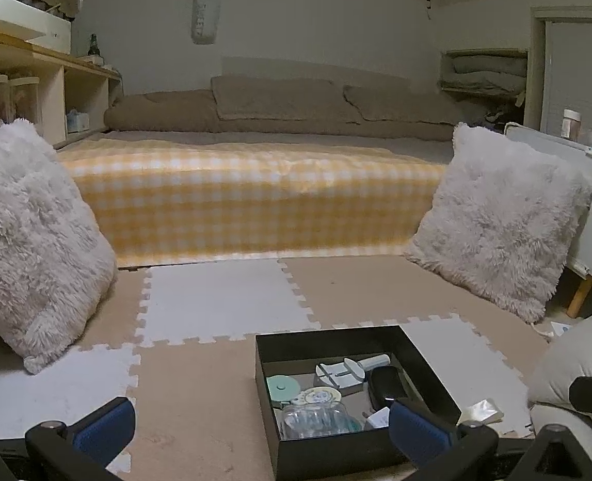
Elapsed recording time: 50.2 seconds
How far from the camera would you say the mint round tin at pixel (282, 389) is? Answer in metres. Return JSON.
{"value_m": 0.442}
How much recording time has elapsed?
50.2 seconds
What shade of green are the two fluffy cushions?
They aren't green; they're a pale whitish-grey
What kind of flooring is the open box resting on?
Interlocking foam mats
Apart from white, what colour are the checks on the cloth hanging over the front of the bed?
Yellow
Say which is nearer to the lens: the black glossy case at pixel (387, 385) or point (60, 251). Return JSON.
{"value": "black glossy case at pixel (387, 385)"}
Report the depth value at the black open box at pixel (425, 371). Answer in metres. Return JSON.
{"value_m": 0.424}
